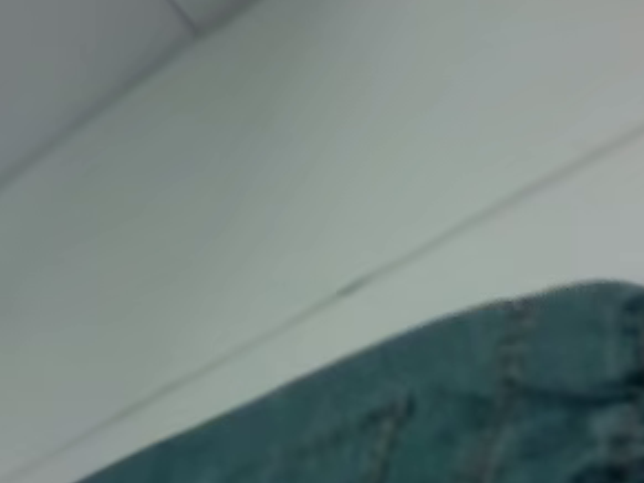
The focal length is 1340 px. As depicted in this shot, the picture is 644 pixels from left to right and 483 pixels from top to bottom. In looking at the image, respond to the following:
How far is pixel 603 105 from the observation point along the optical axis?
1.782 ft

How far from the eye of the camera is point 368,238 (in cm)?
60.1

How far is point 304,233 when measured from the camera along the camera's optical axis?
0.66 meters

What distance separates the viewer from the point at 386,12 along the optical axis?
2.807 feet

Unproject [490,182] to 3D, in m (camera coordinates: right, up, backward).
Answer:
(0.069, 0.024, -0.560)

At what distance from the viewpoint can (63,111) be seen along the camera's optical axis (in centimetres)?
125.2

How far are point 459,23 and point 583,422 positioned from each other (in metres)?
0.41

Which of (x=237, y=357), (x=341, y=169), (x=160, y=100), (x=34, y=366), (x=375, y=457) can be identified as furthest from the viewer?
(x=160, y=100)

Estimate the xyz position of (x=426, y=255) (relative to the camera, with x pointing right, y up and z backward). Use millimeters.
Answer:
(42, -6, -547)

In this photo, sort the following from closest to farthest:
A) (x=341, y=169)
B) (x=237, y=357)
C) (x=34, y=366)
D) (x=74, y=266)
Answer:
(x=237, y=357) → (x=341, y=169) → (x=34, y=366) → (x=74, y=266)

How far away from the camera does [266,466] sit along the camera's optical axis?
473mm

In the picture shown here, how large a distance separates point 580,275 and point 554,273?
0.01 m

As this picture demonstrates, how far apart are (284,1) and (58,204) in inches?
9.73

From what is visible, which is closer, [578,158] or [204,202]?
[578,158]

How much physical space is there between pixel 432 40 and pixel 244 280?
182 mm

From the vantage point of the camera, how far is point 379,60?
2.586 feet

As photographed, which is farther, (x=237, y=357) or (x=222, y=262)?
(x=222, y=262)

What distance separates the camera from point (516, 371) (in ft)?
1.33

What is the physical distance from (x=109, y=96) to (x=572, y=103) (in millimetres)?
737

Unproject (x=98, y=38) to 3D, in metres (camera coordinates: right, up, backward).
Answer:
(-0.201, 0.182, -1.202)

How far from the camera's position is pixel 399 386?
1.461 ft

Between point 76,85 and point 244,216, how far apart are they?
1.757ft

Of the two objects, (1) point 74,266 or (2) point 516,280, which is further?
(1) point 74,266
